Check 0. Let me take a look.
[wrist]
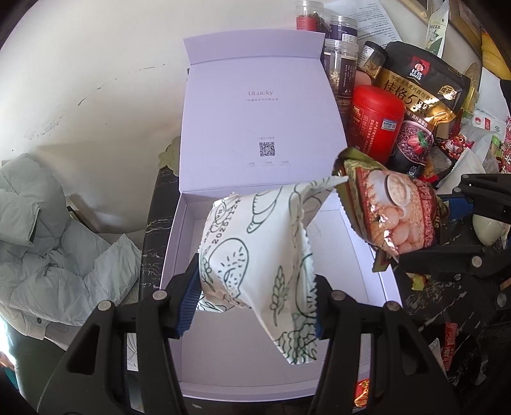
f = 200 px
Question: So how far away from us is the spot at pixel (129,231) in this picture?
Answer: Its depth is about 68.1 cm.

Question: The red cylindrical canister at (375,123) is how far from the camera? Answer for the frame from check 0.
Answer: I'd estimate 24.9 cm.

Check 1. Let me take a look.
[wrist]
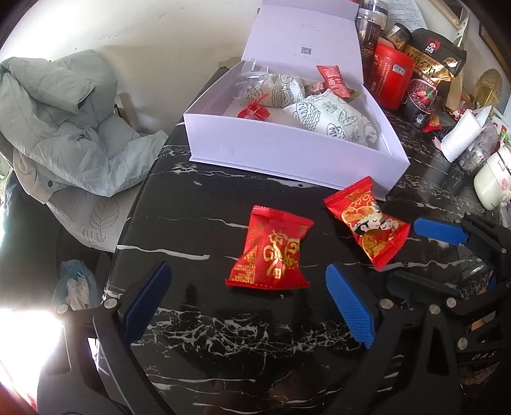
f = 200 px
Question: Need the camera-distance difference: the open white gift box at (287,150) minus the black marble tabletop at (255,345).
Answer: It's 5.7 cm farther away.

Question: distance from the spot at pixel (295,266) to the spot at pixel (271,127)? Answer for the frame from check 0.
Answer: I get 21.0 cm.

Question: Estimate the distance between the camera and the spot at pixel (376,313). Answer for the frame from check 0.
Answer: 6.1 cm from the camera.

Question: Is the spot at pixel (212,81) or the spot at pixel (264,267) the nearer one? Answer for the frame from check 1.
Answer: That would be the spot at pixel (264,267).

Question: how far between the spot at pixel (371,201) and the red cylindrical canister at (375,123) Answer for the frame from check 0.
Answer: About 25.1 cm apart.

